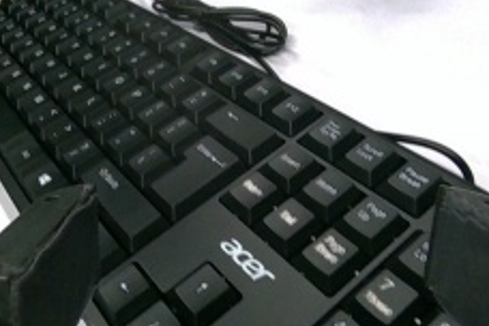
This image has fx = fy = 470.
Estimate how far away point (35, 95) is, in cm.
24.9
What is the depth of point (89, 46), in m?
0.282
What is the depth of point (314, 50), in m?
0.261
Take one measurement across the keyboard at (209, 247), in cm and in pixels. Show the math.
Actual size ≈ 12.6 cm
Endpoints: (87, 321), (388, 140)
Apparent size = sqrt((388 - 87)^2 + (321 - 140)^2) = 351 px
